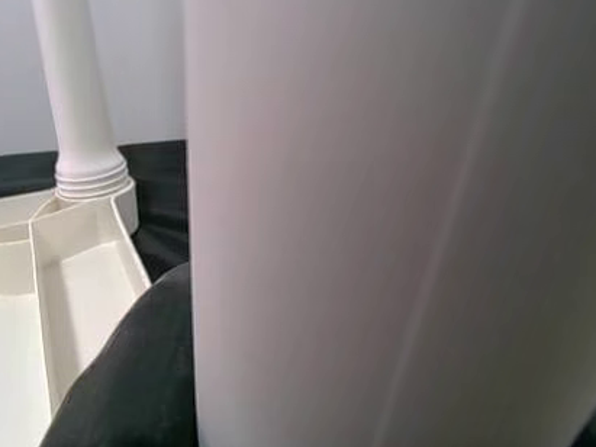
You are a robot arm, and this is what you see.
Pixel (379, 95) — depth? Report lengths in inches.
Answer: 1.8 in
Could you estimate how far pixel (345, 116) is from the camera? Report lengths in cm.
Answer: 4.8 cm
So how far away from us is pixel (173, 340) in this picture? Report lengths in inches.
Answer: 2.6 in
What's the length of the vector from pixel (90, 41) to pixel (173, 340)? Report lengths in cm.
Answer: 37.2 cm
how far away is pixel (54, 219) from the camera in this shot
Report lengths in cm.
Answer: 39.6 cm
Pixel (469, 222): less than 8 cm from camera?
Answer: Yes
